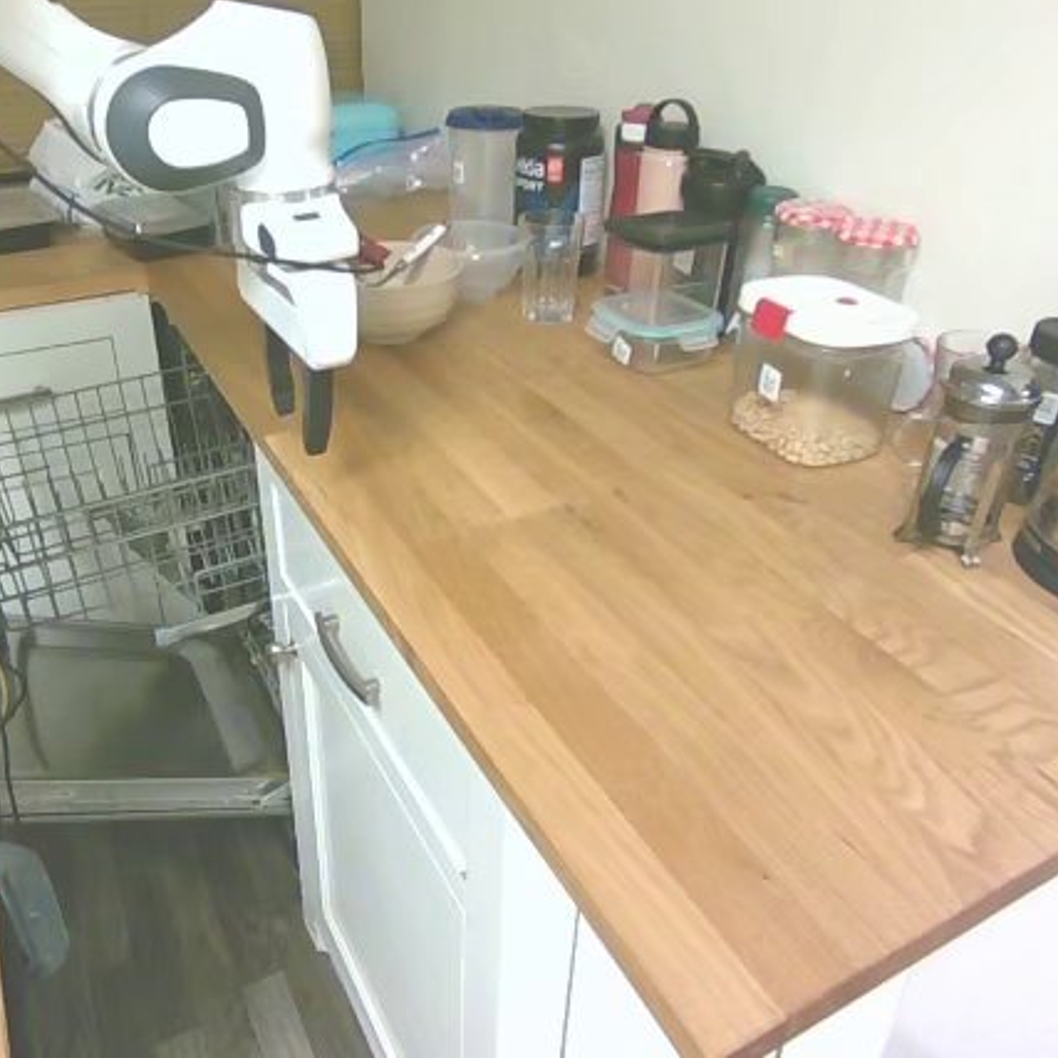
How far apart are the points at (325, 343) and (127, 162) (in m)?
0.19
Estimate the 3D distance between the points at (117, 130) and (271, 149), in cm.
11.1
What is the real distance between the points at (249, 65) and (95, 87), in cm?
11.1
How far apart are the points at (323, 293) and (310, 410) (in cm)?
12.0
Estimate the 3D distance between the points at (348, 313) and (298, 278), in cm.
4.6
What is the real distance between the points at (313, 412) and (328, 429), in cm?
2.5
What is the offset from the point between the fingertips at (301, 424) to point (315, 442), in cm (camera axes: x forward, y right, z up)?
-4.1, 1.9, -1.7
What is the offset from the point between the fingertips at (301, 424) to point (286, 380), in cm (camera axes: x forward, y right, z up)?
1.9, -1.7, 4.2
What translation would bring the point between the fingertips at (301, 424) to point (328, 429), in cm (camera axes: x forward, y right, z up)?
-4.3, 3.0, -0.6
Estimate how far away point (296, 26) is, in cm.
68.3
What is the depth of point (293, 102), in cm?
69.5
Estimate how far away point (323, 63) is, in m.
0.71
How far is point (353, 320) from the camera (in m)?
0.73
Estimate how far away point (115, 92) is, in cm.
64.1
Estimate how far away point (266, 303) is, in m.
0.81
